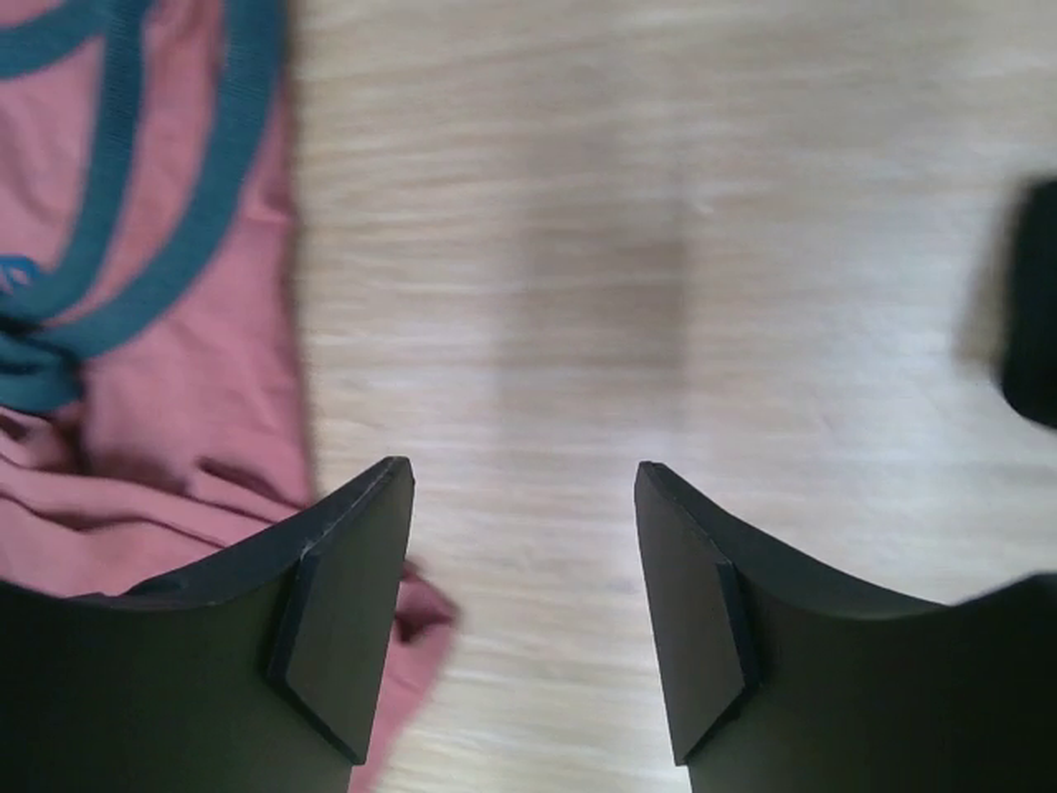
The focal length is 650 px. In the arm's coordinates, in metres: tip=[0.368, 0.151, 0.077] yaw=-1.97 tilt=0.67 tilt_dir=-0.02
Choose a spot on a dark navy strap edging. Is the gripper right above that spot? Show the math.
Dark navy strap edging: pixel (38, 42)
Going straight down, the gripper lands at: (577, 404)
Offset right in the picture ≈ -0.192 m
Offset up in the picture ≈ 0.115 m
Picture right, in the arm's axes = (cos(yaw), sin(yaw)) = (cos(-1.97), sin(-1.97)) = (-0.389, -0.921)
Picture up, in the arm's axes = (-sin(yaw), cos(yaw)) = (0.921, -0.389)
Move = offset right × picture right + offset up × picture up = -0.192 × (-0.389, -0.921) + 0.115 × (0.921, -0.389) = (0.181, 0.132) m
Goal = tip + move = (0.368, 0.151) + (0.181, 0.132) = (0.549, 0.283) m
Length of the move = √(0.181² + 0.132²) = 0.224 m
Lined up (within 0.02 m)? 0.224 ≥ 0.02, so no
